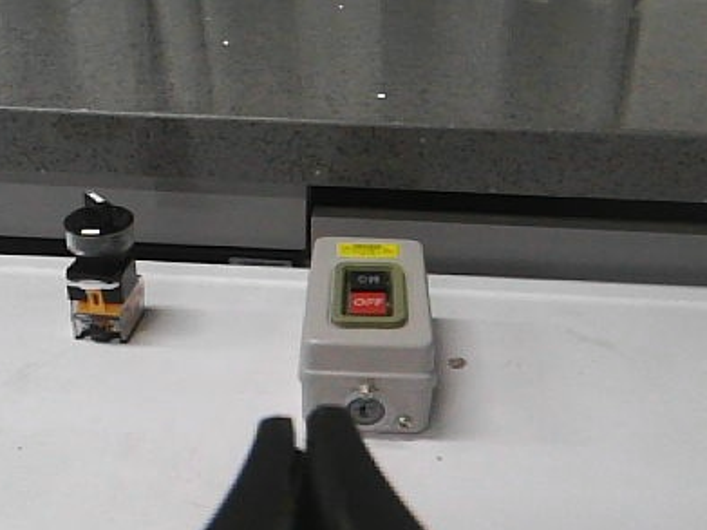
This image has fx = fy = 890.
1. What's the distance to the spot at (75, 87) from the camera position?
Its depth is about 530 mm.
2. Compute the depth of the spot at (35, 192) in camera coordinates.
The camera is 529 mm from the spot at (35, 192).
3. When you look at this photo, can you tell me which of the two, the spot at (33, 321) or the spot at (378, 78), is positioned farther away from the camera that took it?
The spot at (378, 78), I'd say.
4. Can you measure the spot at (378, 78) to the spot at (427, 514)?
I get 300 mm.
5. How far from the camera would you say the spot at (427, 514) is?
361 mm, roughly.
6. Which is the closer of the two, the spot at (94, 436) or the spot at (2, 104)?
The spot at (94, 436) is closest.
